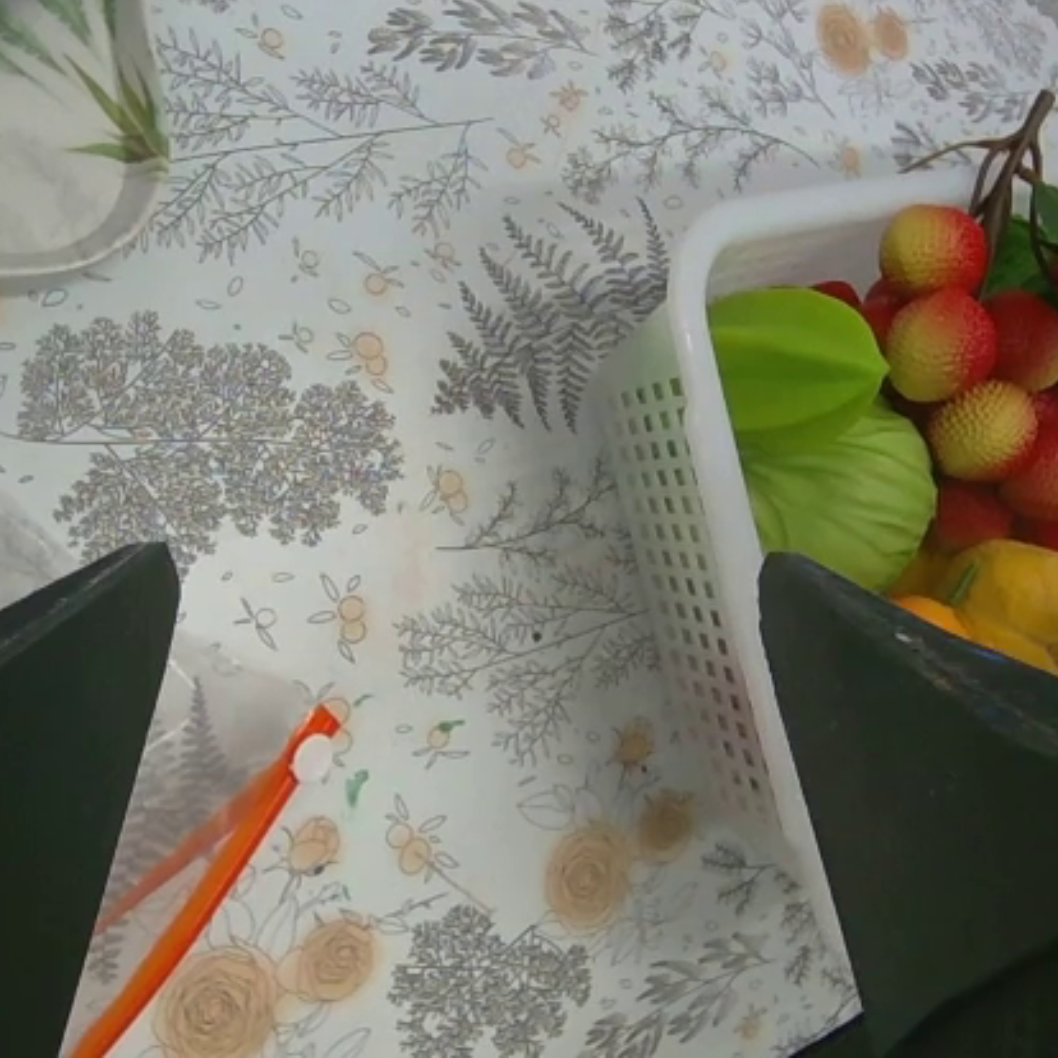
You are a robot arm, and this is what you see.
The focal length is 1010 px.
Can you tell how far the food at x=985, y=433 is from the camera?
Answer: About 34.4 cm.
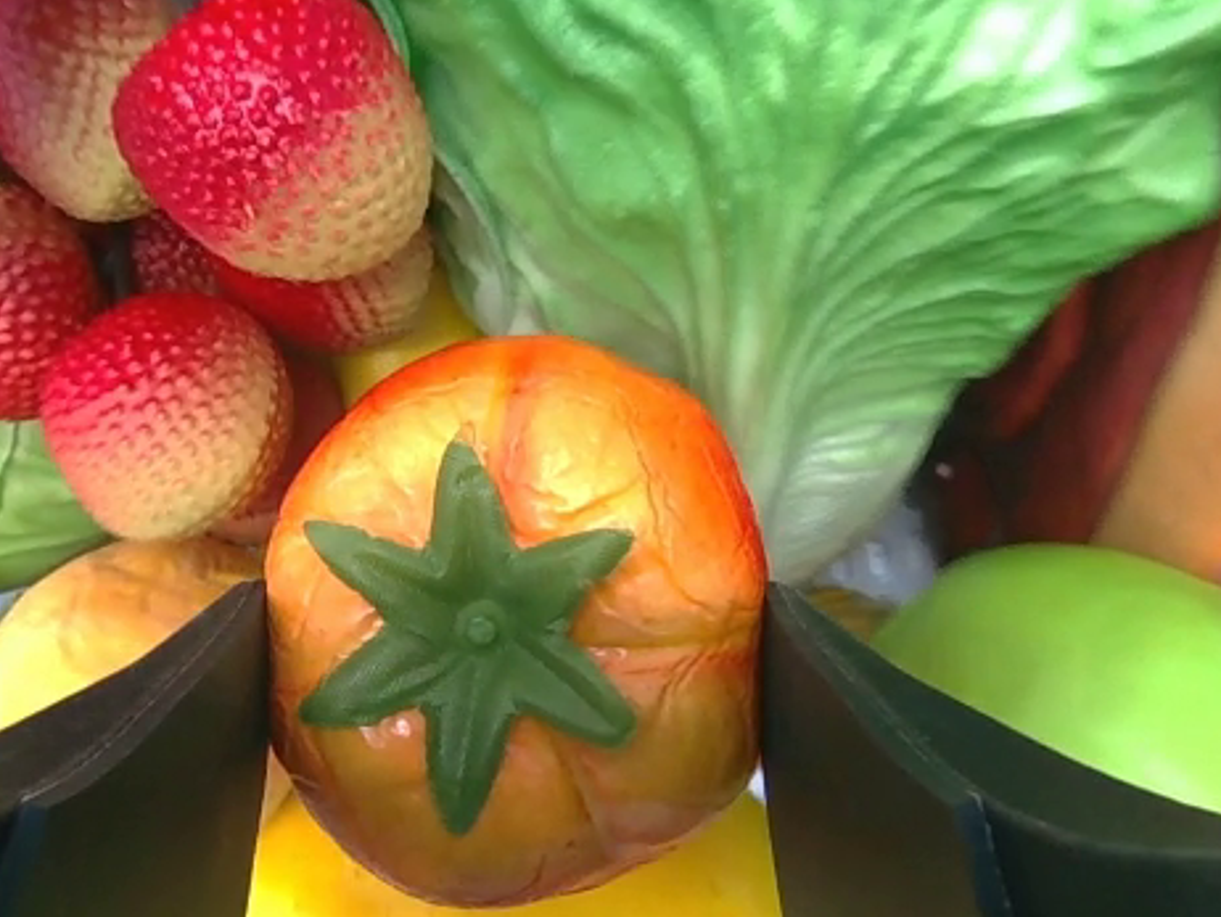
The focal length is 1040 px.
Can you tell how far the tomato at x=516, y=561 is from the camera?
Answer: About 11.9 cm.
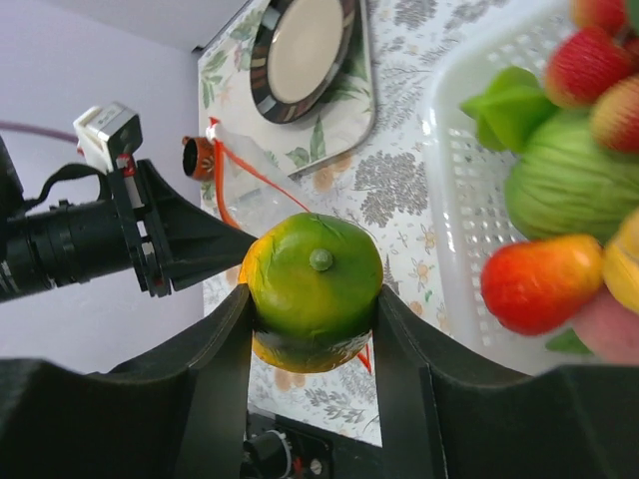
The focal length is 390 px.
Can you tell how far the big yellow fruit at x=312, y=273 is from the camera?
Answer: About 12.3 cm.
